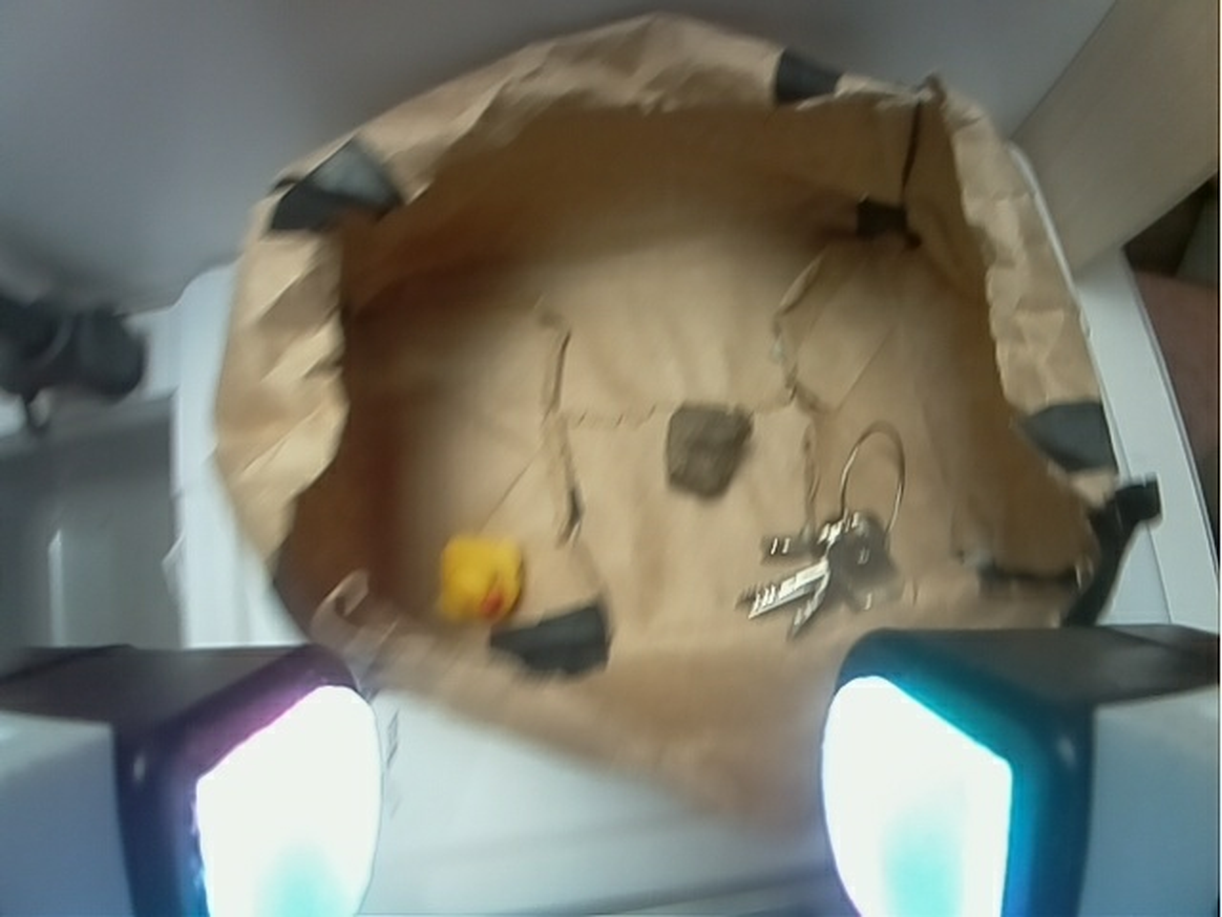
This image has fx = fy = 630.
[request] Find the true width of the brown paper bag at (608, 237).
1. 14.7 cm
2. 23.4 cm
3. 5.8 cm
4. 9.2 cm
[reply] 2.
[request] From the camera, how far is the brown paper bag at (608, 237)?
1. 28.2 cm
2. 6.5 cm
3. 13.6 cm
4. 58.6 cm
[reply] 1.
